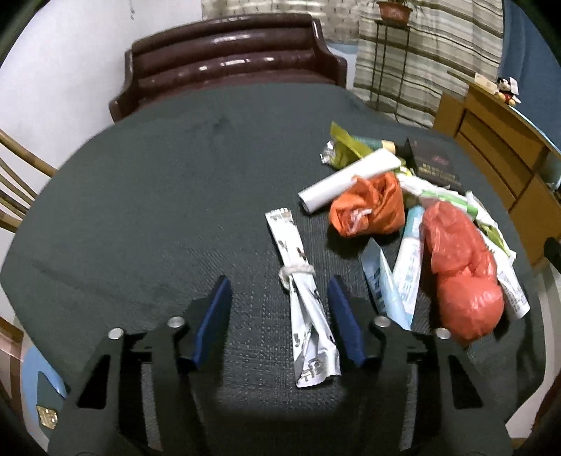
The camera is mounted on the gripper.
Question: The surface at (277, 273) vs the white knotted foil wrapper seen at (303, 301): is the first one farther from the camera? Return a boolean.
Answer: true

Question: Distance of the white knotted foil wrapper seen at (303, 301) relative to the surface at (118, 324) (cm)? Reply in plain English.
Answer: The distance is about 12.3 centimetres.

Question: Camera distance of the surface at (338, 145) (cm)? Reply in plain English.
Answer: Roughly 18.2 centimetres.

Question: What is the distance between the camera and the surface at (306, 110) (cm)? Reply in plain English.
Answer: The surface at (306, 110) sits about 28.1 centimetres away.

